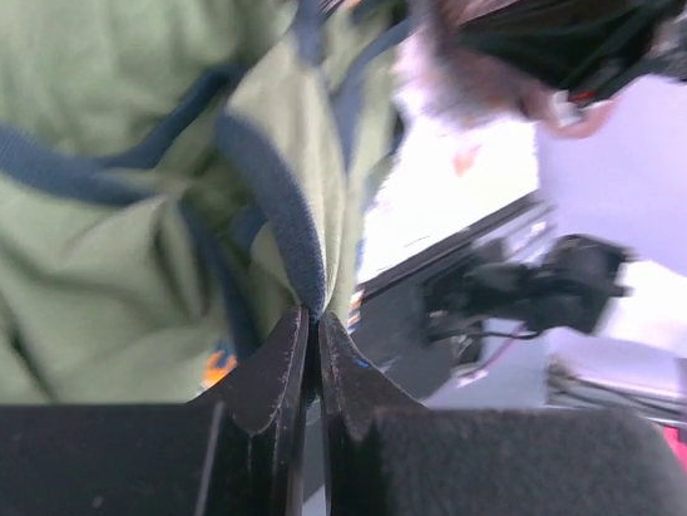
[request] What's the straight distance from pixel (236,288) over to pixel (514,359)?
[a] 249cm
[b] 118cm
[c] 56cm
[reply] c
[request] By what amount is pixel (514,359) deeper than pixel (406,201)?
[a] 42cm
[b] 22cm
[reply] b
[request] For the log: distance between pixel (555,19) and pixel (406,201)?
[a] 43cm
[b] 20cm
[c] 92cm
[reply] b
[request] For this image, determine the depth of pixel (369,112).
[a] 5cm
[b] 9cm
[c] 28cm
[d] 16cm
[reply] c
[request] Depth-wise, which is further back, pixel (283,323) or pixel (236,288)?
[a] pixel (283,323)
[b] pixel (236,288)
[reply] b
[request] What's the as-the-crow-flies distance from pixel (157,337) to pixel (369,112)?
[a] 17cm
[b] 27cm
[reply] a
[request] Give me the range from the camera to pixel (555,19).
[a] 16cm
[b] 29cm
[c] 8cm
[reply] b
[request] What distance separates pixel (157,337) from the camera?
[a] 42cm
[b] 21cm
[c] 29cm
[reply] b
